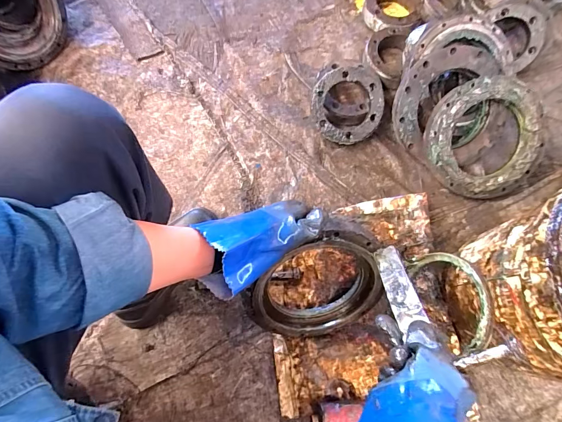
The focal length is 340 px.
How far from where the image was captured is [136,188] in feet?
1.084

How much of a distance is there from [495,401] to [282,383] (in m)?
0.389

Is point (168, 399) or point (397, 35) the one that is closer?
point (168, 399)

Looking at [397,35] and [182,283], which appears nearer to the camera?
[182,283]

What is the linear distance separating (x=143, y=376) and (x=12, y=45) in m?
0.840

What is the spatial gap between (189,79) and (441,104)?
1.951ft

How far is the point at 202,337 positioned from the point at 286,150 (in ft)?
1.427

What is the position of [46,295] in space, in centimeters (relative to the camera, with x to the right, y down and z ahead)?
(-18.3, 6.6, 26.4)

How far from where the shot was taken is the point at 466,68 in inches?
26.20

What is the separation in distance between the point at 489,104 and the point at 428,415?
2.134 feet

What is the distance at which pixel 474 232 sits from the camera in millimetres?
710

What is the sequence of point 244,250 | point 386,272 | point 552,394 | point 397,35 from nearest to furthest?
point 244,250, point 386,272, point 552,394, point 397,35

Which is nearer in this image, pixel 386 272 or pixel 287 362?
pixel 386 272

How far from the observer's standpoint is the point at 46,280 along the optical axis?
0.871 ft

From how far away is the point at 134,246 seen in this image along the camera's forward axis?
31.6cm

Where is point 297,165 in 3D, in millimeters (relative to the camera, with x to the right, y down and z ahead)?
(38, -104, 767)

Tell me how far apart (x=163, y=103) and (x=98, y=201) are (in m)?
0.604

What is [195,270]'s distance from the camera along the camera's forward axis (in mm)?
380

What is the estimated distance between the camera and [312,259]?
2.187 feet

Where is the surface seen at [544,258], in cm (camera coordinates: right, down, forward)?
(31.5, 5.7, 40.4)

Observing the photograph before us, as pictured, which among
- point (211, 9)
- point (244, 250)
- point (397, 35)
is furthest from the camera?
point (211, 9)

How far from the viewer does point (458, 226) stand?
0.712 metres

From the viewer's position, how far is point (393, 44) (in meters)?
0.836
